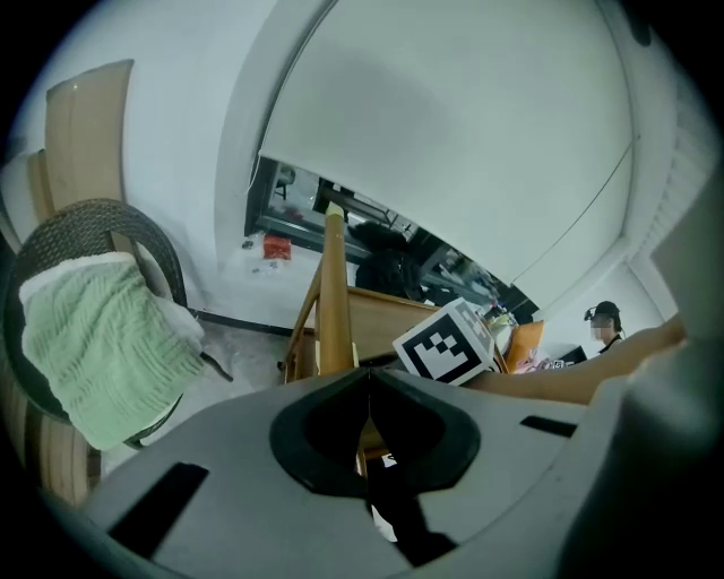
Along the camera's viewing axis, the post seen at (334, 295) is 15.1 centimeters out.
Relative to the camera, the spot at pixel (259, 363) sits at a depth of 70.0 centimeters.
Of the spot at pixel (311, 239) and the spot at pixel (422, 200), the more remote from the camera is the spot at pixel (311, 239).
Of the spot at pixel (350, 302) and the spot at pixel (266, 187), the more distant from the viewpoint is the spot at pixel (266, 187).
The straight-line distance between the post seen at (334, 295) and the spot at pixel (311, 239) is 71.6 centimeters.
